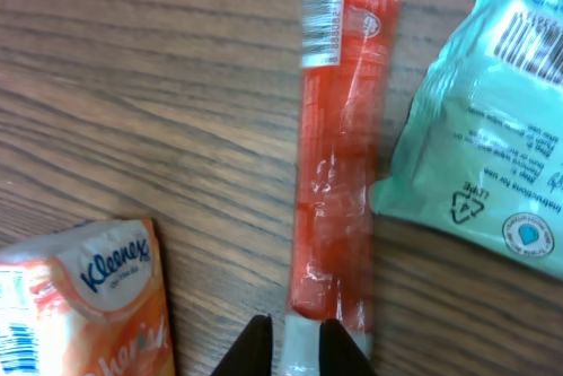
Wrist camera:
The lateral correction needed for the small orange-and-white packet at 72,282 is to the left.
